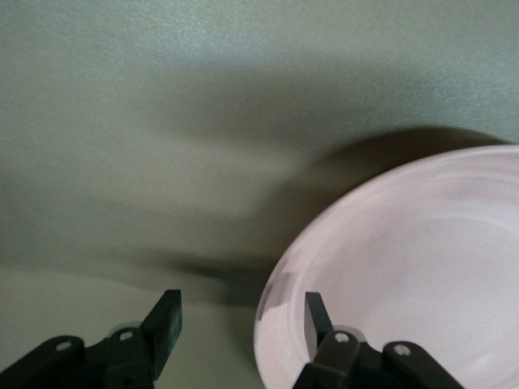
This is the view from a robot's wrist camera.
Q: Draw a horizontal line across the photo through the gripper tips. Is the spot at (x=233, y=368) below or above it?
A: below
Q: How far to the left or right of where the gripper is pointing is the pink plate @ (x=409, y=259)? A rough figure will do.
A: right 9 centimetres
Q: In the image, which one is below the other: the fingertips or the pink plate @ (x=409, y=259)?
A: the fingertips
